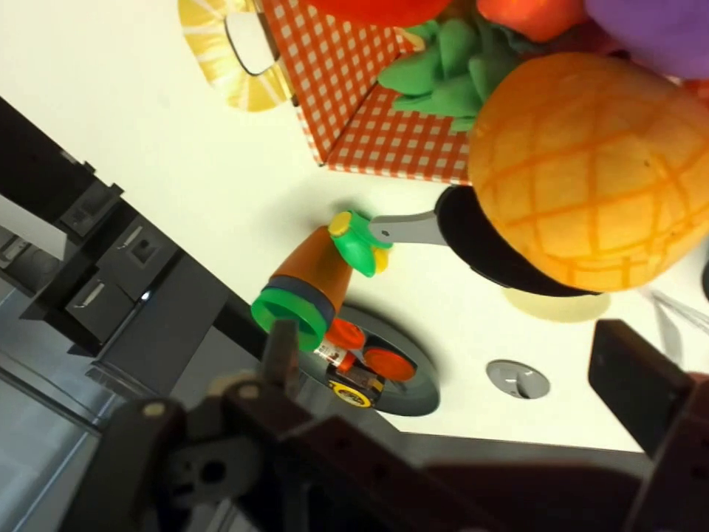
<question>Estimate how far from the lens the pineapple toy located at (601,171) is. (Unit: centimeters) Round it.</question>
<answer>18 centimeters</answer>
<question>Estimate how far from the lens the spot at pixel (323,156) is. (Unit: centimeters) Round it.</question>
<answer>34 centimeters</answer>
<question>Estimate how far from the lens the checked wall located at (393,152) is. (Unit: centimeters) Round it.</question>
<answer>32 centimeters</answer>
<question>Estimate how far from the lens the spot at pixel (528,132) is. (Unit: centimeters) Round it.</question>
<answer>20 centimeters</answer>
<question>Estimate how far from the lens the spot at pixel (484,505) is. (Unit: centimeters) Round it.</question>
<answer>8 centimeters</answer>
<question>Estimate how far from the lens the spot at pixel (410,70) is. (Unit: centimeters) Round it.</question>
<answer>31 centimeters</answer>
